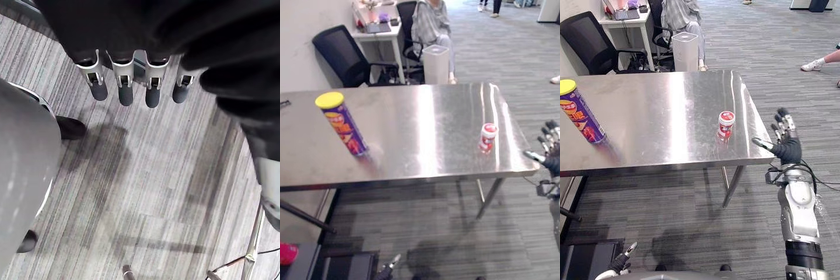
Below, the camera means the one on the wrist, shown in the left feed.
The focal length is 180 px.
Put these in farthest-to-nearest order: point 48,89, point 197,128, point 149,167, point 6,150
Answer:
point 197,128 → point 149,167 → point 48,89 → point 6,150

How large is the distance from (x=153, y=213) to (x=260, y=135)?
25.26 inches

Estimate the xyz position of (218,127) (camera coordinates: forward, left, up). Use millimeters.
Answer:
(733, -329, 52)

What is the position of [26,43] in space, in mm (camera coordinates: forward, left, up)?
(526, 322, 274)

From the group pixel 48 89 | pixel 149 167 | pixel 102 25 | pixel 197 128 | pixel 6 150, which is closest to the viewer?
pixel 102 25

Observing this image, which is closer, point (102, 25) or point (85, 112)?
point (102, 25)

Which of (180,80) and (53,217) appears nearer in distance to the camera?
(180,80)

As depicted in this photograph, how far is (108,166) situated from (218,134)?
47.1 centimetres

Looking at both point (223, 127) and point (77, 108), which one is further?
point (223, 127)

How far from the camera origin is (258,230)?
61.8 centimetres

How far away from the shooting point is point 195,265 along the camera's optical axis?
2.344 feet

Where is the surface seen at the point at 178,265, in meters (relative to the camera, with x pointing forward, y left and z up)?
(0.690, -0.153, -0.499)

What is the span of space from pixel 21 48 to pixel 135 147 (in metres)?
0.442

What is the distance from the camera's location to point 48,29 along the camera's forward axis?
1.774 feet

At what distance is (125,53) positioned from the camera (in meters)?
0.101

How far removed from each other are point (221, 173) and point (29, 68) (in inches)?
30.84

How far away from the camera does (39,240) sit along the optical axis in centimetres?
54.7

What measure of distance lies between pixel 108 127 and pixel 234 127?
21.17 inches

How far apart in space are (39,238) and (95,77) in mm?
601

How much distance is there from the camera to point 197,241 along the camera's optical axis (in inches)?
28.17

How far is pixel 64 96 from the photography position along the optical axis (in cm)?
56.1

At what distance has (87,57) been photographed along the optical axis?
0.351 ft

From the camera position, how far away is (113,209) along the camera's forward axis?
0.611m
